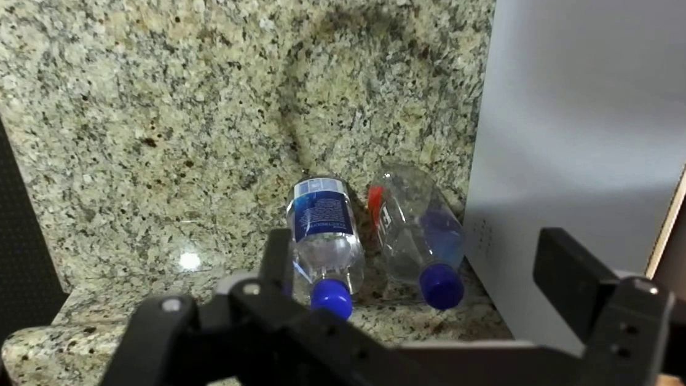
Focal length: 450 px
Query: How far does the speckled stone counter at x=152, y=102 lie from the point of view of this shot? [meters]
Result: 0.422 m
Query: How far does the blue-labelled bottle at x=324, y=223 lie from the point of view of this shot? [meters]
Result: 0.376 m
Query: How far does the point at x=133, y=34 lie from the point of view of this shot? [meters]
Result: 0.395 m
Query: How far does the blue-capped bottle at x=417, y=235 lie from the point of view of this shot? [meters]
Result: 0.365 m
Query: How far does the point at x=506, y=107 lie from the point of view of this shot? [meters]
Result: 0.401 m
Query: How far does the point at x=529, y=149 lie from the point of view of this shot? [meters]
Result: 0.358 m
